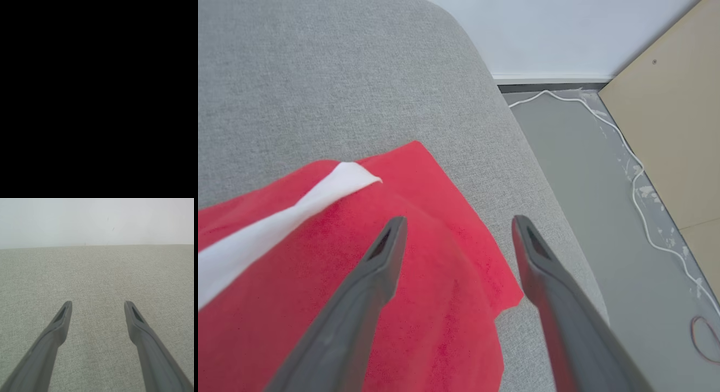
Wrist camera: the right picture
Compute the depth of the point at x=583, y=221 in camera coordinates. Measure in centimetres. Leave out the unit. 72.9
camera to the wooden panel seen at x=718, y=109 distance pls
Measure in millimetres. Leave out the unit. 724
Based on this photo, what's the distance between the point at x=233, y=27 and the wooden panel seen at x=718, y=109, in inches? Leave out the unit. 42.3
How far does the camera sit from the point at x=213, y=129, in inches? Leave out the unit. 6.8
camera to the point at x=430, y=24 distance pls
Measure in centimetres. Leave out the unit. 31.7
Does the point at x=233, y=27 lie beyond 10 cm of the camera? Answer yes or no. yes
